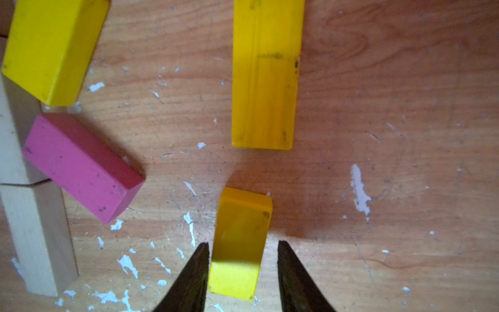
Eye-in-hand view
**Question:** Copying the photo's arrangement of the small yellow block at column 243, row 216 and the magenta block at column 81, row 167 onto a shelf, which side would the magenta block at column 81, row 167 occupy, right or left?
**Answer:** left

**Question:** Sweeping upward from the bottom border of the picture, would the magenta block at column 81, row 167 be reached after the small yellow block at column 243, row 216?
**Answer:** yes

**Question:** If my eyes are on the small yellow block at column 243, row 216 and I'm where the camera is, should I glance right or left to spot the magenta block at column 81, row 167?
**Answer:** left

